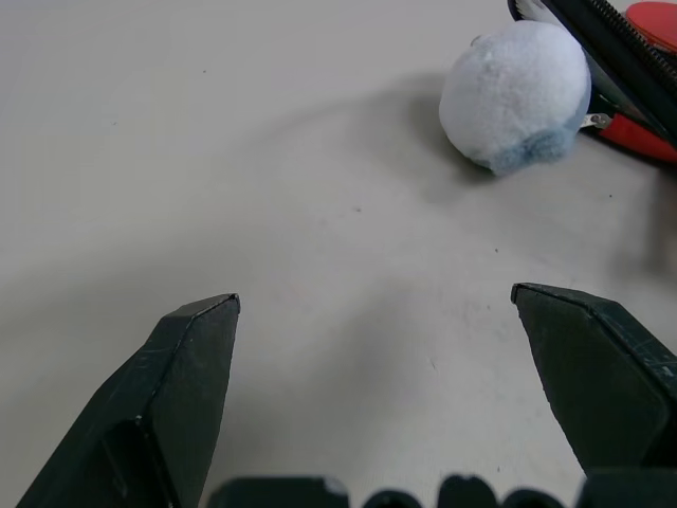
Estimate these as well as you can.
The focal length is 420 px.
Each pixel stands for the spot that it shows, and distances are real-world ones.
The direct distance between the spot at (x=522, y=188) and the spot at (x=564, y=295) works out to fourteen centimetres.
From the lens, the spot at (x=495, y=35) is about nineteen centimetres away.
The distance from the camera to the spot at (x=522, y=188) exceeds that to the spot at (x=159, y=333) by thirteen centimetres.
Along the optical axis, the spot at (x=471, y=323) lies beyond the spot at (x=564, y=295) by seven centimetres.
